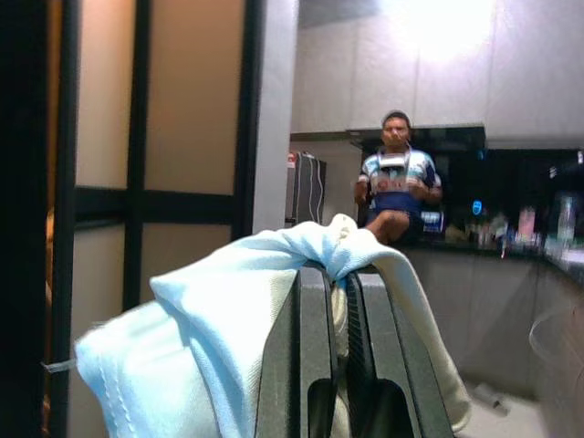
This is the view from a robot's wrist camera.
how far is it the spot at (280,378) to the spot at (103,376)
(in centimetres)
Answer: Looks like 7.3 cm.
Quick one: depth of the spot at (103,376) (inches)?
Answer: Close to 4.4 in.
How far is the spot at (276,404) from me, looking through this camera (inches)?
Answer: The depth is 2.5 in.
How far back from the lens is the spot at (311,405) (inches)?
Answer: The camera is 2.6 in from the spot at (311,405).
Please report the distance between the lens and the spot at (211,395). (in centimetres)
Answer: Depth: 8.7 cm.
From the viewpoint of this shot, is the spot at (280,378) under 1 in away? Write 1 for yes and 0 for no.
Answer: 0
